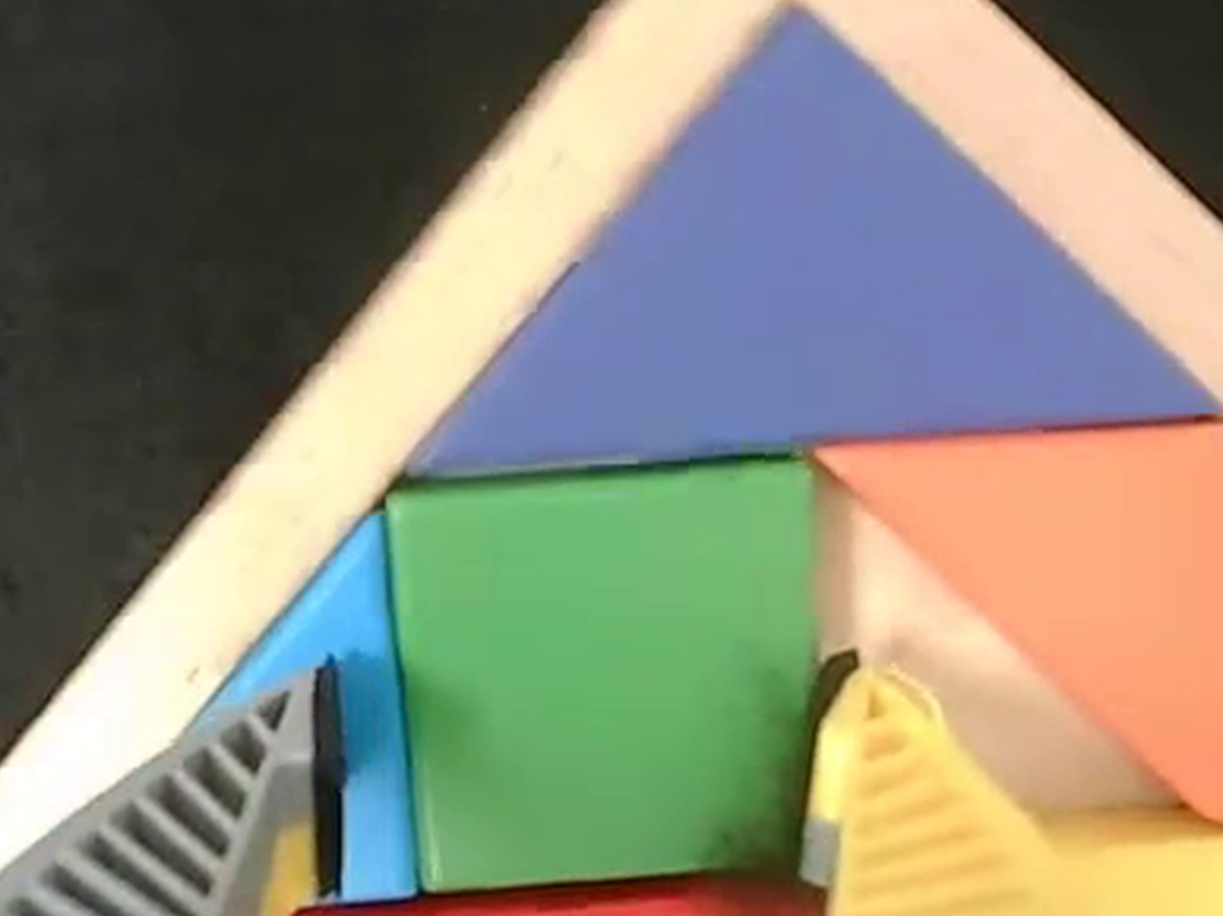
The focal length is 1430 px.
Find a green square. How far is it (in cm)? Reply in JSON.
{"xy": [608, 626], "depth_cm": 13.1}
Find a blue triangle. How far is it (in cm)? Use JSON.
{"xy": [810, 279], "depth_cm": 12.4}
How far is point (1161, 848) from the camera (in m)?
0.132
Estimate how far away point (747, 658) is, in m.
0.131
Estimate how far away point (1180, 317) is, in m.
0.124
